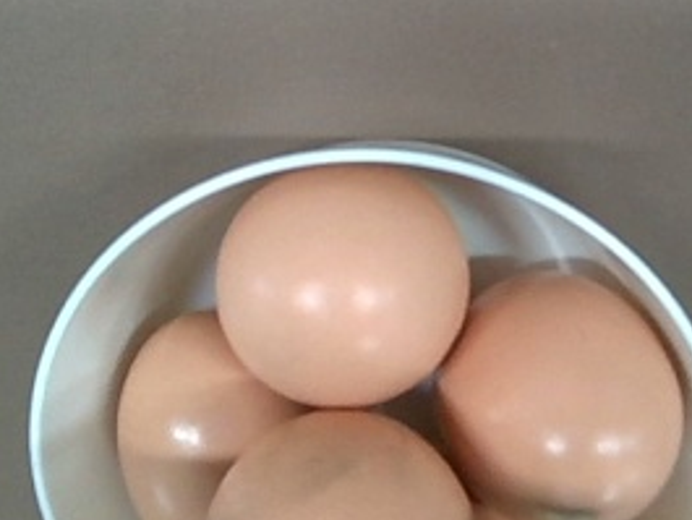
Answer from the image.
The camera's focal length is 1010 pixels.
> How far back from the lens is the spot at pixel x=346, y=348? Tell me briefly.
Depth: 15.7 cm.
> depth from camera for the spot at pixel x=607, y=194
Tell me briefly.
The depth is 19.6 cm.
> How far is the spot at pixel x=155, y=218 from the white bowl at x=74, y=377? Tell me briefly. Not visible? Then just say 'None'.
About 3.6 cm, straight-line.
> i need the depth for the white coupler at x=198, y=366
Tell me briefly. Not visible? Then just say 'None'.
None
